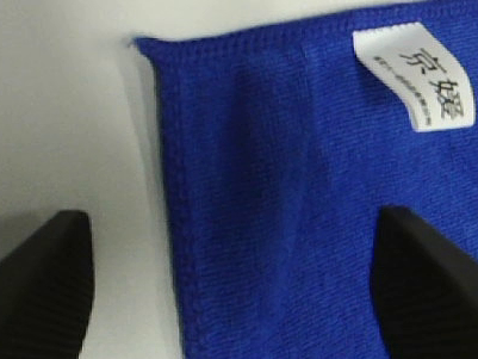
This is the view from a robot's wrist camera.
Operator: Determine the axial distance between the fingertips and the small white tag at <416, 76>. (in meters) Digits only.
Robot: 0.036
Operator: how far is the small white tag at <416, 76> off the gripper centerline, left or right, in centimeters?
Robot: 4.7 right
